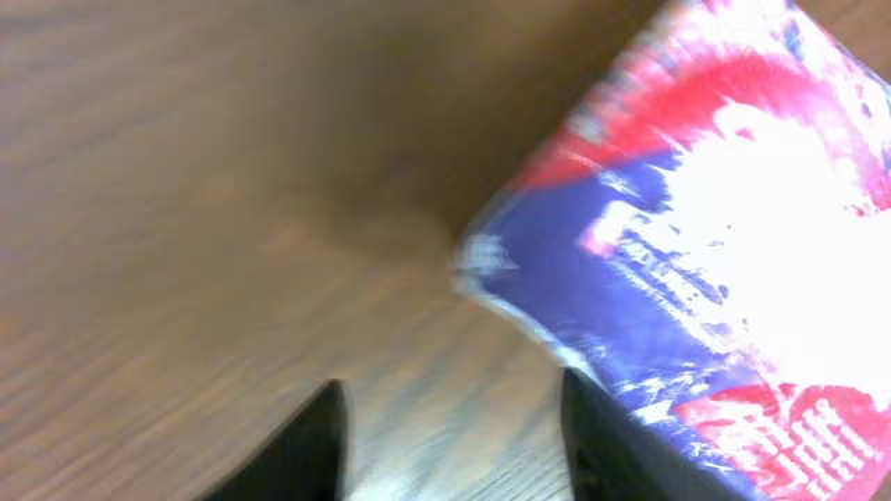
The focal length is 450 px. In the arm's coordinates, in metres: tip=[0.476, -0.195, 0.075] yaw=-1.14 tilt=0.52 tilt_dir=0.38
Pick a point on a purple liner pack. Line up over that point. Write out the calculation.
Purple liner pack: pixel (675, 249)
Going straight down, the gripper lands at: (436, 357)
Error right in the picture ≈ 0.061 m
Error up in the picture ≈ 0.037 m
Picture right, in the arm's axes = (cos(yaw), sin(yaw)) = (cos(-1.14), sin(-1.14)) = (0.418, -0.909)
Picture up, in the arm's axes = (-sin(yaw), cos(yaw)) = (0.909, 0.418)
Move = error right × picture right + error up × picture up = 0.061 × (0.418, -0.909) + 0.037 × (0.909, 0.418) = (0.059, -0.040) m
Target = tip + move = (0.476, -0.195) + (0.059, -0.040) = (0.535, -0.235) m
Distance to move = √(0.059² + (-0.040)²) = 0.071 m
Lined up before moving (within 0.02 m)? 0.071 ≥ 0.02, so no
